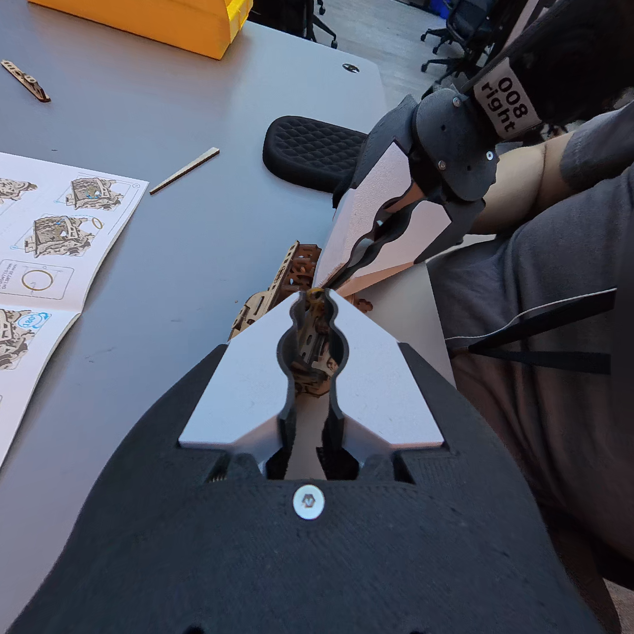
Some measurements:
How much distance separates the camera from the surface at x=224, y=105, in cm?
36.3 cm
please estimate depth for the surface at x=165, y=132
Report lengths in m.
0.308 m
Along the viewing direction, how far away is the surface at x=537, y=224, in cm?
27.0 cm
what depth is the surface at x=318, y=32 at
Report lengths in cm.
268.4 cm
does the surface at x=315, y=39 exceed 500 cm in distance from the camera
no
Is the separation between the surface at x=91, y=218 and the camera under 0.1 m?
no
